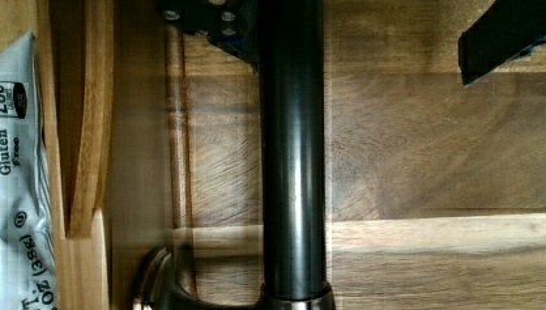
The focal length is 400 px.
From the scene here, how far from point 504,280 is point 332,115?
128mm

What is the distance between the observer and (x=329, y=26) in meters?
0.194

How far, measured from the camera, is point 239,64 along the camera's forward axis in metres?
0.192

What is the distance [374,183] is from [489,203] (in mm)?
62

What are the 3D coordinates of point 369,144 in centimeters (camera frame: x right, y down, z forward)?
(4.8, -0.5, 20.0)

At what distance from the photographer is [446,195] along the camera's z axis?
8.06 inches

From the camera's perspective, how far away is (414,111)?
0.657 ft

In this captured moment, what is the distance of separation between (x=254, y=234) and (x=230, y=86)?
7.3cm

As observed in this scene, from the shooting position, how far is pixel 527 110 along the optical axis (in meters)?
0.204

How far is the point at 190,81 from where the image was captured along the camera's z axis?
7.51 inches

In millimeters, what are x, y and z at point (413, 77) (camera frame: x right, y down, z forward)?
(70, -38, 199)

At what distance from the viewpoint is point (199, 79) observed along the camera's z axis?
0.191 m

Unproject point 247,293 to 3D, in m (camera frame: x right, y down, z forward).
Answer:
(-0.013, 0.069, 0.201)

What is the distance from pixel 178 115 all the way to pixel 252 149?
0.039 metres

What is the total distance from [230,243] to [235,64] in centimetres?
8.7

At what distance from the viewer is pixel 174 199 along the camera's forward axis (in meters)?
0.194

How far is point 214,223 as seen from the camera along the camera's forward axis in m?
0.197

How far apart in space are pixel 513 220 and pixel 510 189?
0.055 feet
